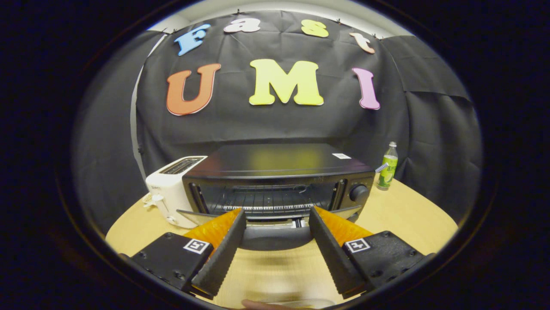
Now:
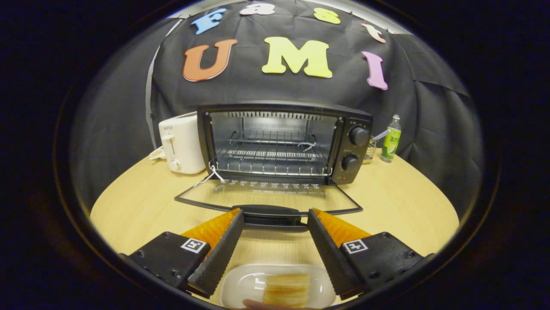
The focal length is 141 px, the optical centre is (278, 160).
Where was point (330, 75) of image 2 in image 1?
[321, 102]
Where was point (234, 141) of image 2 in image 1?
[227, 190]
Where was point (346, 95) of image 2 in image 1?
[338, 123]
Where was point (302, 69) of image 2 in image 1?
[292, 98]
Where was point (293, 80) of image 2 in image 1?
[283, 111]
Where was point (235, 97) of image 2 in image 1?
[223, 134]
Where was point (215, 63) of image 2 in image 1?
[199, 94]
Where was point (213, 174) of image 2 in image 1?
hidden
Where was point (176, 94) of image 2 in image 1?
[161, 129]
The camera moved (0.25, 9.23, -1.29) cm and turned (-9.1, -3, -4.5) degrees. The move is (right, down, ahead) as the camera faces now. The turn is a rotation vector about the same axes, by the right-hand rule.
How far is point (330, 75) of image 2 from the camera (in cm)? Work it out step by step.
Match in image 1: (321, 102)
Lens distortion: too large to triangulate
Depth ≈ 53.1 cm
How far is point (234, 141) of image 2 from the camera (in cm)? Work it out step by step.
Match in image 1: (227, 190)
Lens distortion: too large to triangulate
Depth ≈ 36.8 cm
